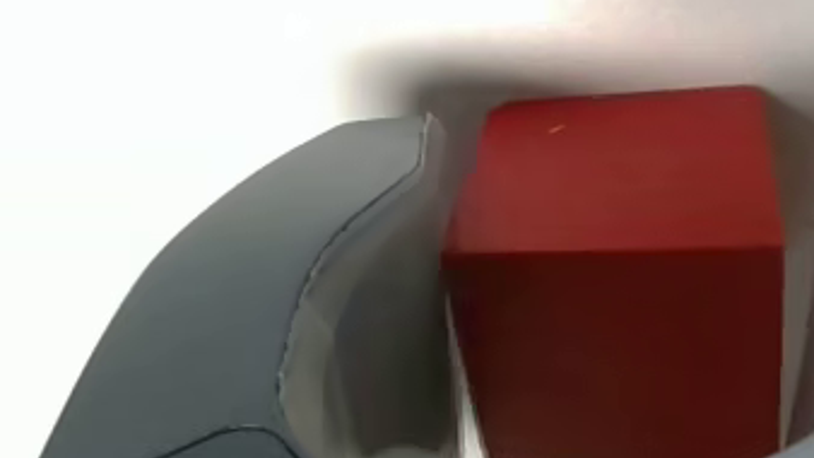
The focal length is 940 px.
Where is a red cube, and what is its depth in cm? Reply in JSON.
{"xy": [617, 242], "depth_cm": 11.1}
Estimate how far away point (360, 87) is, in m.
0.151
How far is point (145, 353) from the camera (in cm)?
8.4
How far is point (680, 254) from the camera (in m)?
0.109
